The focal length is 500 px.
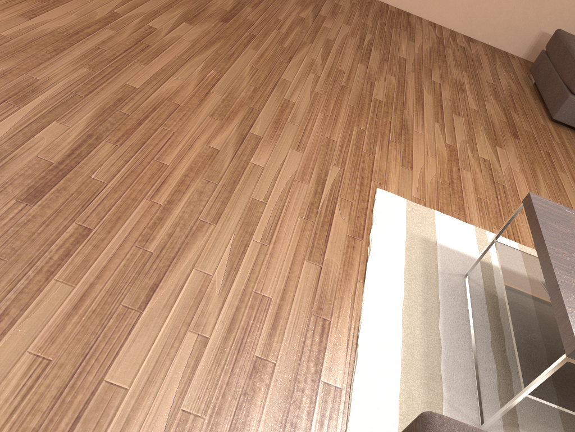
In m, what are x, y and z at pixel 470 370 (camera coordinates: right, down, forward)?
(0.76, 0.64, 2.05)

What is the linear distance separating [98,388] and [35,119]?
1464mm

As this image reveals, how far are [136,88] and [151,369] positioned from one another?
1812 mm

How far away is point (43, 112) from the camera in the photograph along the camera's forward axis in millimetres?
2467

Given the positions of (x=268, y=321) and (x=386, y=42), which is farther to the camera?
(x=386, y=42)

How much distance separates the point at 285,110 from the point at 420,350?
71.1 inches

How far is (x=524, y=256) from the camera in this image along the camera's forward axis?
233cm

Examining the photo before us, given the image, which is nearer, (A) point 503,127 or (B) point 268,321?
(B) point 268,321

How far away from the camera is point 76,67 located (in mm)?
2859

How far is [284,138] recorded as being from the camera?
2.98m

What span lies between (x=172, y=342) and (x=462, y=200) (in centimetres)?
207

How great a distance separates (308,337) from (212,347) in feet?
1.27

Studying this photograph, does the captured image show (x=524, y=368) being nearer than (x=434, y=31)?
Yes

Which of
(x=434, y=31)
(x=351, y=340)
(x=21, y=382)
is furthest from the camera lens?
(x=434, y=31)

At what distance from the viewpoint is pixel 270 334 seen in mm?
1892

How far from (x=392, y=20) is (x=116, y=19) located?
3.23 meters

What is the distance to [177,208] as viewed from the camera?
88.6 inches

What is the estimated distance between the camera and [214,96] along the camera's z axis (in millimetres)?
3097

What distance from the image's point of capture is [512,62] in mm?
5790

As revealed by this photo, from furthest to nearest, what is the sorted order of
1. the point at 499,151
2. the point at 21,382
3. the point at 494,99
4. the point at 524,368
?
1. the point at 494,99
2. the point at 499,151
3. the point at 524,368
4. the point at 21,382

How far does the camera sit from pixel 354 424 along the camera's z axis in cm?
171

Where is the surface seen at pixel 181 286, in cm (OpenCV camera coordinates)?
(-41, 27, 193)

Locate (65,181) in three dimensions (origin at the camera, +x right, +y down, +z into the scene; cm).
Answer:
(-96, -15, 216)
